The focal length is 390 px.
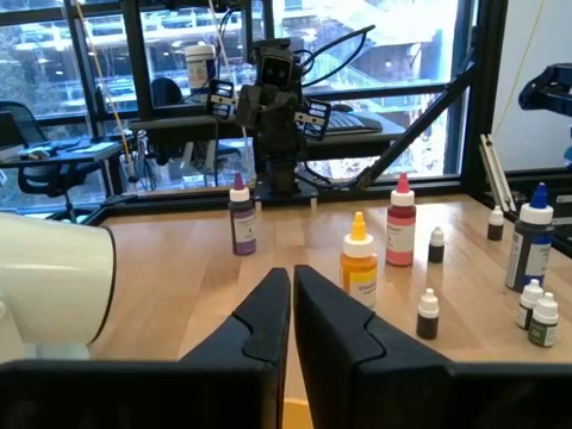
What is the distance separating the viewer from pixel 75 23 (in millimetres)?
3110

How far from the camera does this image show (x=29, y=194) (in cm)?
333.3

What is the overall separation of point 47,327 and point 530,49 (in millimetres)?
3372

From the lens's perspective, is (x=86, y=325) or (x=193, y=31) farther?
(x=193, y=31)

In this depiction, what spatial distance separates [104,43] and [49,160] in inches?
62.84

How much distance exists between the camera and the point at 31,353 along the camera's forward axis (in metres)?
0.300

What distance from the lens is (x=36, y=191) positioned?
298.0cm

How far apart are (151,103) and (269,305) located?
119.5 centimetres

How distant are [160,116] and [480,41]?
875 millimetres

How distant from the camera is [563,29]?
9.062 feet

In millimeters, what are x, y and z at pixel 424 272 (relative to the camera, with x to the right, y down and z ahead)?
(176, 74, 505)

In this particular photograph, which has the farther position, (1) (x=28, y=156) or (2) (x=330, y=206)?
(1) (x=28, y=156)

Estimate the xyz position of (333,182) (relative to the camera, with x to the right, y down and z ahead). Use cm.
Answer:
(9.8, -6.7, 83.0)

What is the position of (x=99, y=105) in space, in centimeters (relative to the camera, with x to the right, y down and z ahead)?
(-166.6, -97.3, 331.8)

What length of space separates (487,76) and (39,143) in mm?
2704

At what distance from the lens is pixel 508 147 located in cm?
304.0

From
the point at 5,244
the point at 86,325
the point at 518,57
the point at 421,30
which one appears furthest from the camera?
the point at 421,30

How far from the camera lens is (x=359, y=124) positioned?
1232 millimetres

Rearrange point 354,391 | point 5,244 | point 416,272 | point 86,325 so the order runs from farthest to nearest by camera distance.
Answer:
point 416,272
point 86,325
point 5,244
point 354,391

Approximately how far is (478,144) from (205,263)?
570mm

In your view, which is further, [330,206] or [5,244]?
[330,206]

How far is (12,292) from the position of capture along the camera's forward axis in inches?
10.44

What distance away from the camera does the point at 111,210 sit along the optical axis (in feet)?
2.548
